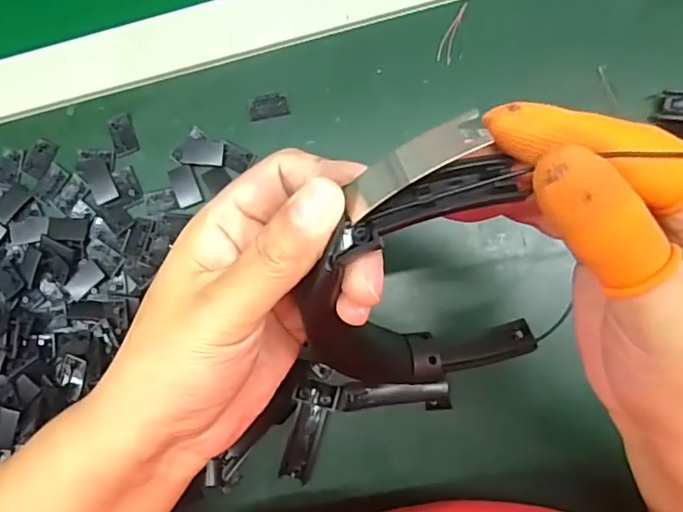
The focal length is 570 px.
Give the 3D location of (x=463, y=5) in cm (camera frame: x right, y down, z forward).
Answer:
(7.3, -15.3, 36.5)

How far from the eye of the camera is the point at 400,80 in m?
0.364

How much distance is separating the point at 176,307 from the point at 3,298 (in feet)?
0.715

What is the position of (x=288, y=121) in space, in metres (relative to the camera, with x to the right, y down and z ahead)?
(-0.034, -0.085, 0.363)

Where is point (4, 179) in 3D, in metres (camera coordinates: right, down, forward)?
(-0.220, -0.050, 0.350)

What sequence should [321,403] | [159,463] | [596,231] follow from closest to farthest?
[596,231] < [159,463] < [321,403]

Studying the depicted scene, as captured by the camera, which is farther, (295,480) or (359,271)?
(295,480)

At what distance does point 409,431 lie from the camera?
1.138ft

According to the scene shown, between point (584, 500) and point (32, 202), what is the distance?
37.2 cm

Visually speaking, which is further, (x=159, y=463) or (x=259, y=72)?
(x=259, y=72)

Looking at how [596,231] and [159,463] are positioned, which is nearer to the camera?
[596,231]

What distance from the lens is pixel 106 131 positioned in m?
0.356

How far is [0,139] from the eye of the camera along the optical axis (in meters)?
0.355

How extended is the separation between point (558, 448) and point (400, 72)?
0.240 m

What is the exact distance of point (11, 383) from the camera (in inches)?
12.98

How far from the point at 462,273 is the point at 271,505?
18.7 centimetres

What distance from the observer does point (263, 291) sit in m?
0.183

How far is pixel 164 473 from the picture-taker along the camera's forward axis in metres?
0.218

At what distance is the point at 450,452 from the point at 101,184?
272 millimetres

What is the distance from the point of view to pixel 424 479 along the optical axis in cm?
34.0

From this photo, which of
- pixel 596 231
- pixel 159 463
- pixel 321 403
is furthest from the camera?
pixel 321 403

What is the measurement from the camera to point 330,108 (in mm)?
364

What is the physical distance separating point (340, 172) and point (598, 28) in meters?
0.255
